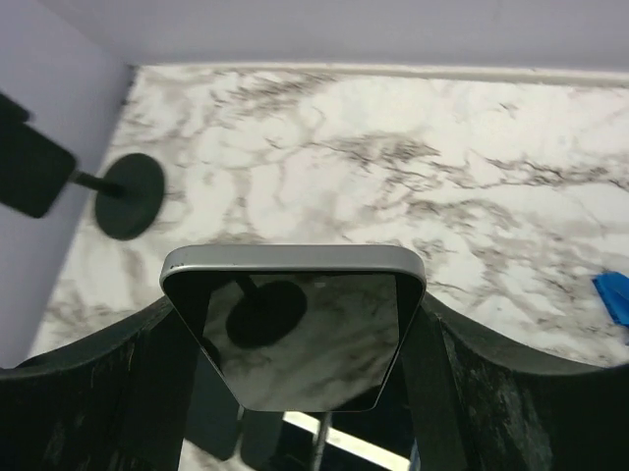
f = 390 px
Estimate depth: the spot at (506, 314).
roughly 28.7 cm
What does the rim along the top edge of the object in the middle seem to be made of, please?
It seems to be made of silvery metal.
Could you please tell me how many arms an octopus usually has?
Eight arms
How far off is the spot at (105, 95) from whoever took this picture?
roughly 56.1 cm
distance camera the phone located at (295, 314)
roughly 11.3 cm
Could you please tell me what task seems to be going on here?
Handling a shiny, phone-like device near a stand
Quick one: depth of the spot at (214, 431)?
roughly 35.7 cm
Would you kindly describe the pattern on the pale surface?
It has a marble-like pattern of grey and brownish veins on white.
